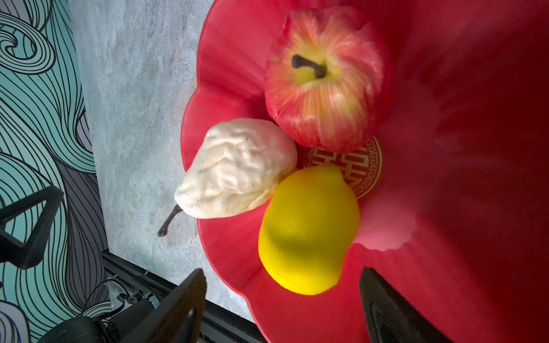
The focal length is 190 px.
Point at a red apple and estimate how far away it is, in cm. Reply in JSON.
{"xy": [328, 70], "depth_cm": 8.1}
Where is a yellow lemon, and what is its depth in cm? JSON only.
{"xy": [309, 225], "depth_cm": 10.1}
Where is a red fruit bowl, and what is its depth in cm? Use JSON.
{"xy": [452, 237], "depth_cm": 10.9}
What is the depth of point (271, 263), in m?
0.118
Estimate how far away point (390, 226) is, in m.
0.134
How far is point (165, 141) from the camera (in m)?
0.286
